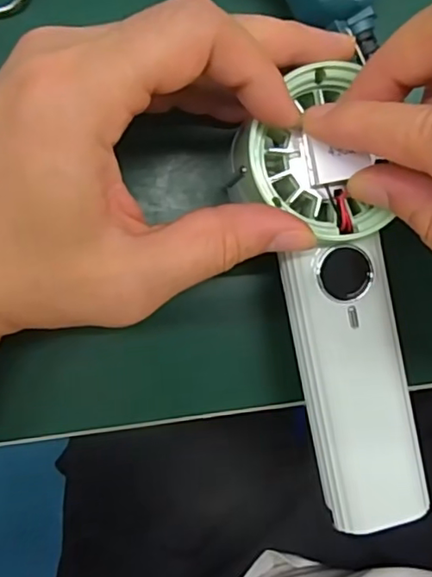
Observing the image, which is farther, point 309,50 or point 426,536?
point 426,536

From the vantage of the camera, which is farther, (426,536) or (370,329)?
(426,536)

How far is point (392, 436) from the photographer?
0.741 feet

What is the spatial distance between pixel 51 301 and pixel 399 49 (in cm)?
13.0

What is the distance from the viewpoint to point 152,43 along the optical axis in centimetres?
15.5

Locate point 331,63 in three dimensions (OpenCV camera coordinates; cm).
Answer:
(4.1, -7.9, 20.1)

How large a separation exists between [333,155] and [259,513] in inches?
10.72

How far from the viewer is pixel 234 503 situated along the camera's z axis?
0.39m

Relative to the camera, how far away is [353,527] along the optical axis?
22.8 centimetres

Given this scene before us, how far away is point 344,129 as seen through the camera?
0.18 meters

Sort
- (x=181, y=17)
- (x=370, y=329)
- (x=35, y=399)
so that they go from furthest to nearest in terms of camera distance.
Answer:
(x=35, y=399), (x=370, y=329), (x=181, y=17)

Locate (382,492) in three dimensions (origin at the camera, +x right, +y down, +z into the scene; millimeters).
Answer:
(64, 78, 227)

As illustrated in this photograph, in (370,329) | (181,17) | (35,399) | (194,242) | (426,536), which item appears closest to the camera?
(181,17)

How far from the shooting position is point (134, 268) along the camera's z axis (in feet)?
0.57

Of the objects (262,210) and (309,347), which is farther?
(309,347)

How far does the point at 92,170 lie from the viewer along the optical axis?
0.16 meters

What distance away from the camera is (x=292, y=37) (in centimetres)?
19.2

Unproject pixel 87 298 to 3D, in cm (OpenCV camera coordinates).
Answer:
(-3.8, 0.3, 17.3)

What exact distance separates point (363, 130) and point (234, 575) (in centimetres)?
30.8

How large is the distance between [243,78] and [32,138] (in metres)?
0.07

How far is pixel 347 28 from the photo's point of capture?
0.23 metres

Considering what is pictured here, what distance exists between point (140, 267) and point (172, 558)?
267 mm

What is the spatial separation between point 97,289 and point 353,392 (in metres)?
0.11
